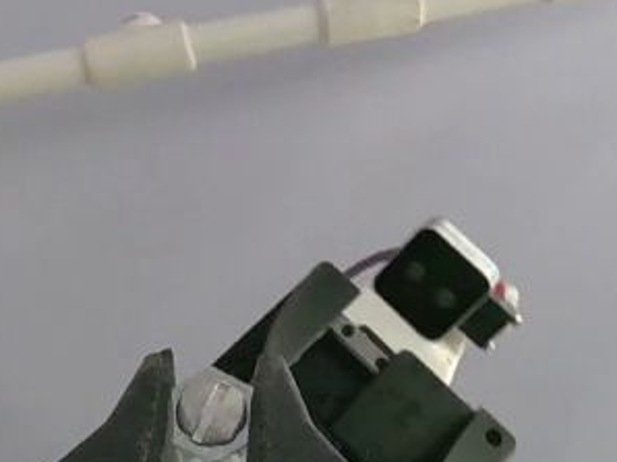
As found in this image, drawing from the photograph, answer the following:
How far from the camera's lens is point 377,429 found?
0.326 meters

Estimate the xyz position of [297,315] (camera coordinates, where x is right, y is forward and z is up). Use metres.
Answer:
(-0.005, 0.324, -0.034)

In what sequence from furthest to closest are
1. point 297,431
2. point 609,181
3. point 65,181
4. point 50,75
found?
1. point 609,181
2. point 65,181
3. point 50,75
4. point 297,431

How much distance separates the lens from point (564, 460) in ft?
2.884

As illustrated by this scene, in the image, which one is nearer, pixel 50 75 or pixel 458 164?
pixel 50 75

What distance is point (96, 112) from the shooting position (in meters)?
0.759

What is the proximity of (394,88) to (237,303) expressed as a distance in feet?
0.850

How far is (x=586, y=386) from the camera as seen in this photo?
86.6 cm

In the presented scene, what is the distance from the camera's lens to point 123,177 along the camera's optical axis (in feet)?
2.535

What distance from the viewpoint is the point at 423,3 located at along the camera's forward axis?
0.528m

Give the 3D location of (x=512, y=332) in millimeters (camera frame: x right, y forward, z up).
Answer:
(209, 846, -105)

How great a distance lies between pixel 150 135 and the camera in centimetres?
76.8

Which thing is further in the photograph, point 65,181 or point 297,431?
point 65,181

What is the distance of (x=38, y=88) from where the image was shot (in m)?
0.511

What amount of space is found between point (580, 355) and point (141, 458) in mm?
830

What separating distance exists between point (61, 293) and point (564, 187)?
508 mm

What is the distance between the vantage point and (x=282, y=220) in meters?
0.799

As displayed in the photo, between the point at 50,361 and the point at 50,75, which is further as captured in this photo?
the point at 50,361

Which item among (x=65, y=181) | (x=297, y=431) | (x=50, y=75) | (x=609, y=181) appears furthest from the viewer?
(x=609, y=181)

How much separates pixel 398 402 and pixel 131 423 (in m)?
0.243

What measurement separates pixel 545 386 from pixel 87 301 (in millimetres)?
481

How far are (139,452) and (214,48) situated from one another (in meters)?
0.452

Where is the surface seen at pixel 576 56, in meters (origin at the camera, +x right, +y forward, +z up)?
(0.255, 0.799, 0.166)
